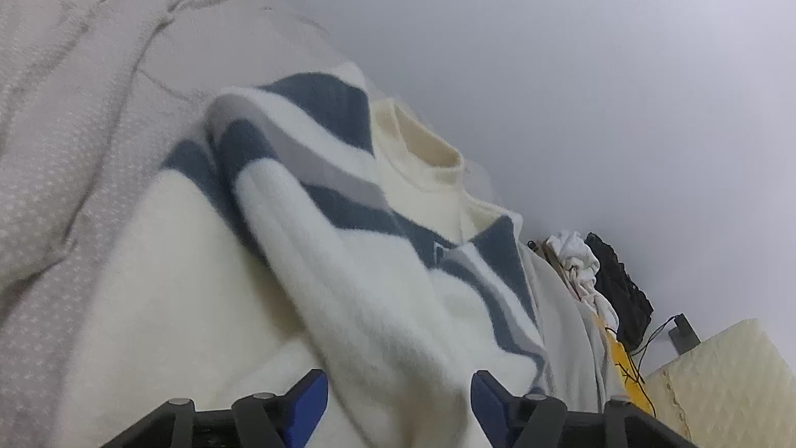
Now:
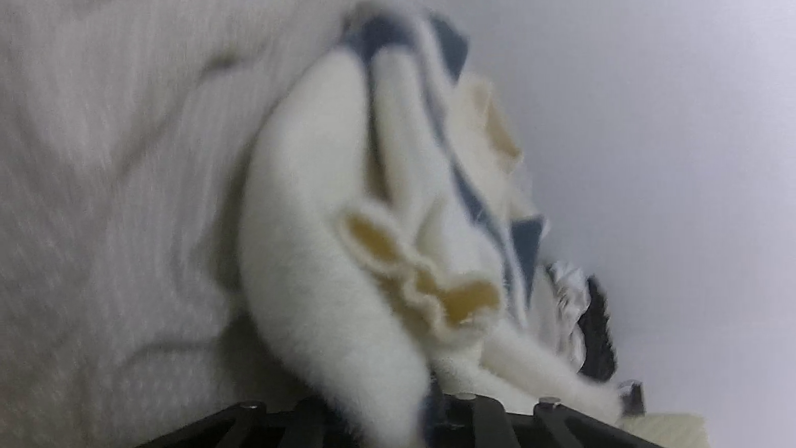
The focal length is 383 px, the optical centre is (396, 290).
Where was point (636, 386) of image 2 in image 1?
[678, 318]
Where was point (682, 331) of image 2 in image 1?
[698, 242]
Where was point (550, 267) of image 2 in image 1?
[545, 243]
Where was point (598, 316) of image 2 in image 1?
[614, 267]
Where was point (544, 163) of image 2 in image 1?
[493, 145]
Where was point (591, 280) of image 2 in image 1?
[590, 238]
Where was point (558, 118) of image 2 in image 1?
[485, 95]
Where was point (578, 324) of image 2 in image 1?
[596, 288]
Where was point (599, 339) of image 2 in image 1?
[624, 288]
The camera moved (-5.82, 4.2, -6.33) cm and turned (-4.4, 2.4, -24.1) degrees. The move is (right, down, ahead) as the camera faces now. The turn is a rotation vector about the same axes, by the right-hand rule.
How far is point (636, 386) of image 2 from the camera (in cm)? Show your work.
Same point in image 1: (678, 318)
Lens distortion: too large to triangulate
Estimated depth ≈ 125.3 cm
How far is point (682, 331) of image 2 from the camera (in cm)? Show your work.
Same point in image 1: (698, 242)
Lens distortion: too large to triangulate
Estimated depth ≈ 121.7 cm
